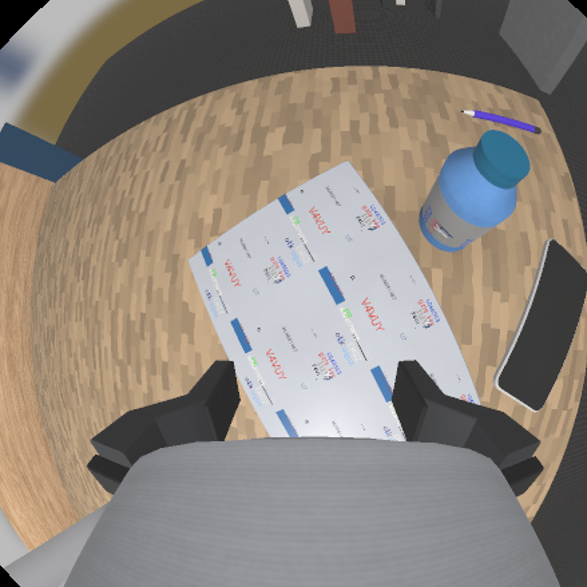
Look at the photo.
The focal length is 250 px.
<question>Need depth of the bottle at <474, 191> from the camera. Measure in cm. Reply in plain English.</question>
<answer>In this image, the depth of the bottle at <474, 191> is roughly 10.2cm.</answer>
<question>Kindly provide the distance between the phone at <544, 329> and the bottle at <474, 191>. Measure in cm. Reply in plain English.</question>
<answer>Measured in 3D, the distance from the phone at <544, 329> to the bottle at <474, 191> is 16.1cm.</answer>
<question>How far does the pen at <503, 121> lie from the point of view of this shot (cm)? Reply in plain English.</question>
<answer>The pen at <503, 121> sits 16.1cm from the camera.</answer>
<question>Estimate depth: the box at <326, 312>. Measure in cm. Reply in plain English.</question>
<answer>The z-distance from the camera to the box at <326, 312> is 15.9cm.</answer>
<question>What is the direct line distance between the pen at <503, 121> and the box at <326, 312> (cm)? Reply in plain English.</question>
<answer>The real-world distance between the pen at <503, 121> and the box at <326, 312> is approximately 29.7cm.</answer>
